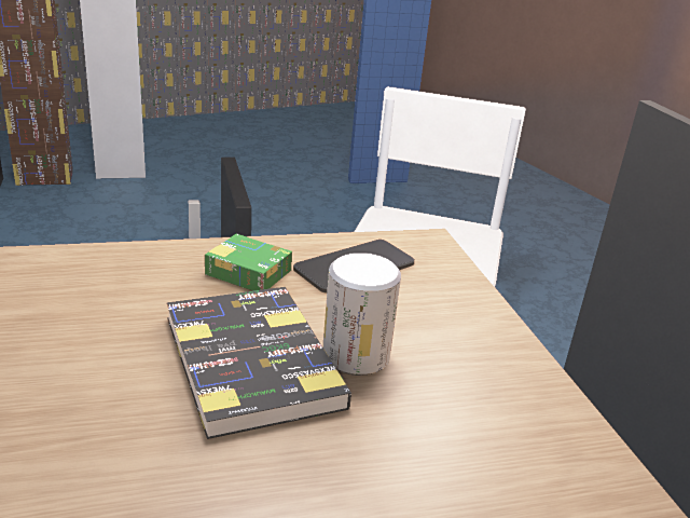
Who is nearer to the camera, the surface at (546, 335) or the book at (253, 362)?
The book at (253, 362), it seems.
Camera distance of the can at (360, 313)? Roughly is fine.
About 702 mm from the camera.
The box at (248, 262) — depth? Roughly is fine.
That's 875 mm.
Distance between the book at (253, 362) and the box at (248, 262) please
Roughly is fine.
Roughly 191 mm in a straight line.
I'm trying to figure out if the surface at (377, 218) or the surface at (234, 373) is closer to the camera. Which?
The surface at (234, 373) is the nearer one.
